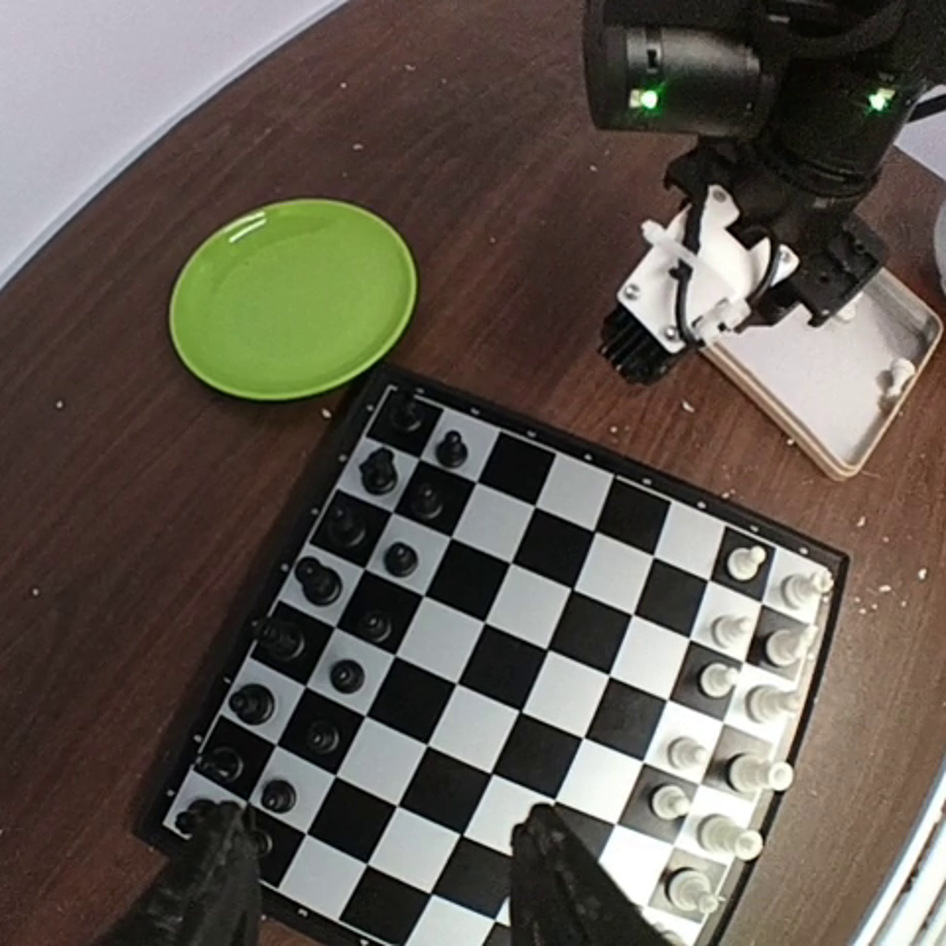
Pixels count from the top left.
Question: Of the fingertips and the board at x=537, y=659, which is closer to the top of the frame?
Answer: The board at x=537, y=659

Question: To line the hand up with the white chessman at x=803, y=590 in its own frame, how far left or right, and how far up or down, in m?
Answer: 0.212 meters right, 0.076 meters down

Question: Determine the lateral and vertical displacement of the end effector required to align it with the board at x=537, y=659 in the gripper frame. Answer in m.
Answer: 0.071 meters right, 0.105 meters down

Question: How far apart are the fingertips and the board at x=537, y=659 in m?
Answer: 0.217 meters

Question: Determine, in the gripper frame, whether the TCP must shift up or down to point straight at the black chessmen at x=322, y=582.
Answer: Down

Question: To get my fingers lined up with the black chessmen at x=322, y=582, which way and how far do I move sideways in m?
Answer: 0.028 meters left

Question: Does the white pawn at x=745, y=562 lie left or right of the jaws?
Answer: Right

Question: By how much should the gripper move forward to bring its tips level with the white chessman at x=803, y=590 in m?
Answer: 0.180 meters

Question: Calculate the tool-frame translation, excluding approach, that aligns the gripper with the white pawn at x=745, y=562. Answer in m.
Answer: 0.181 meters right, 0.067 meters down

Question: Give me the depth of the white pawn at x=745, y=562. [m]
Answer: 0.296 meters

